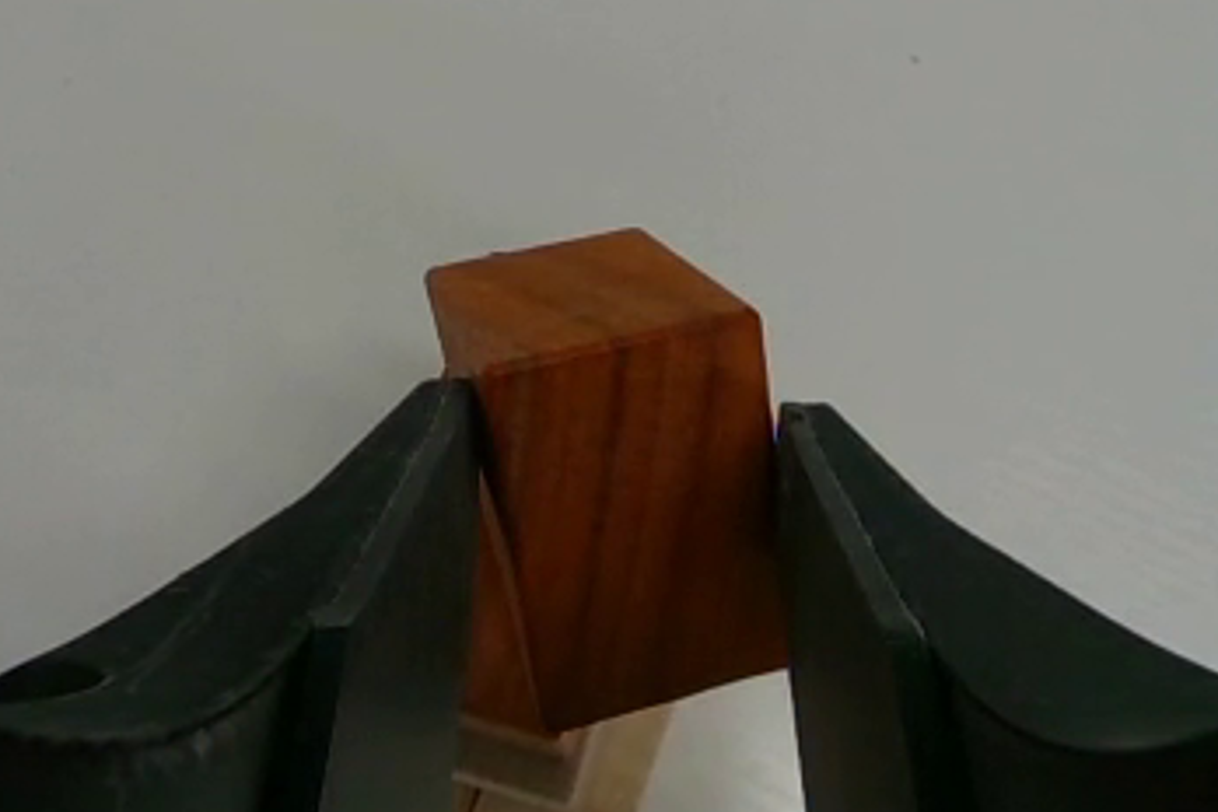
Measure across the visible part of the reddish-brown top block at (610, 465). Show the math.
Physical size ≈ 5.6 cm
Edge pixels: (589, 238), (633, 709)
Apparent size = sqrt((633 - 589)^2 + (709 - 238)^2) = 473 px
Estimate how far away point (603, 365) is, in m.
0.138
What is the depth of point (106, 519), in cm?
24.6
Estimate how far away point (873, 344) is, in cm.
26.2
